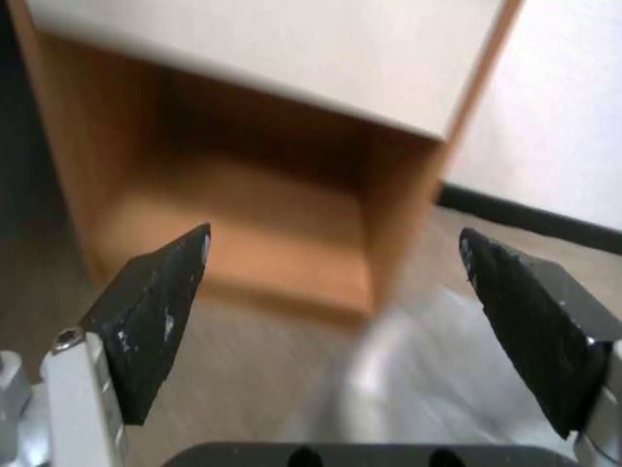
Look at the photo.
Input: Is it more than 1 m from the camera to the point at (598, 268)? Return a boolean.
Output: False
Input: Give the 3D distance separating the point at (598, 268) and the point at (69, 239). Measure in m. Leave out the unit.
Output: 1.029
Input: What's the straight distance from the point at (48, 91) over to the point at (576, 64) in m? Leave out the unit.
Output: 0.758
Input: Need the farther of the point at (576, 64) and the point at (69, 239) from the camera.
Output: point at (576, 64)
